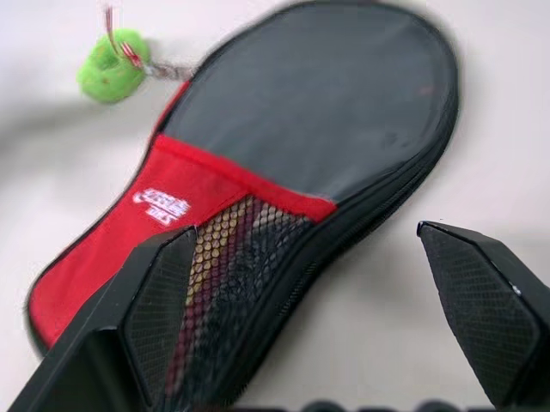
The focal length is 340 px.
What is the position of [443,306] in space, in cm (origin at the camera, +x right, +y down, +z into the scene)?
(4.7, 2.7, 9.1)

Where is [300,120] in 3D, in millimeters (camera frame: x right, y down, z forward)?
(16, -47, 186)

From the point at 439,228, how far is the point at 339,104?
10.9cm

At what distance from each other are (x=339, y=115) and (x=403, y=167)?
0.048 metres

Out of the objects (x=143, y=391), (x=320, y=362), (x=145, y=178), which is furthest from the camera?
(x=145, y=178)

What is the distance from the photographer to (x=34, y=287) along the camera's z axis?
0.585 feet

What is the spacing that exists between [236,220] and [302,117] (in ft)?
0.239

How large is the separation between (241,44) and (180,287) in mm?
204

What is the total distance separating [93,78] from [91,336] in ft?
0.884

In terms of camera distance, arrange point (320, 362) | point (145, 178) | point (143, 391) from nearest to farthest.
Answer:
point (143, 391) < point (320, 362) < point (145, 178)

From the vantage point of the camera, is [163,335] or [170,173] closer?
[163,335]

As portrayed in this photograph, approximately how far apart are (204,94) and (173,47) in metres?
0.095

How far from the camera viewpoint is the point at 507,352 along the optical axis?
66mm

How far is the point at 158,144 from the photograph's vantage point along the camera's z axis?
0.197 m

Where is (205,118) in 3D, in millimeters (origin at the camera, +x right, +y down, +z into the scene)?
(-40, -55, 209)

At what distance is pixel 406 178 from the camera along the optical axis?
15.5 cm

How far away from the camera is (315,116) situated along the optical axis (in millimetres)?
185

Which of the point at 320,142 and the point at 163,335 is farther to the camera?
the point at 320,142

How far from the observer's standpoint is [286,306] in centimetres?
14.5

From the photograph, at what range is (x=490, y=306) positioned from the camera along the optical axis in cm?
7.1

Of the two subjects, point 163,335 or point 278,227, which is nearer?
point 163,335

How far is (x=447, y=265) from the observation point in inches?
3.52

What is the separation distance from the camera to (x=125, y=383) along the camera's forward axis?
0.062 m
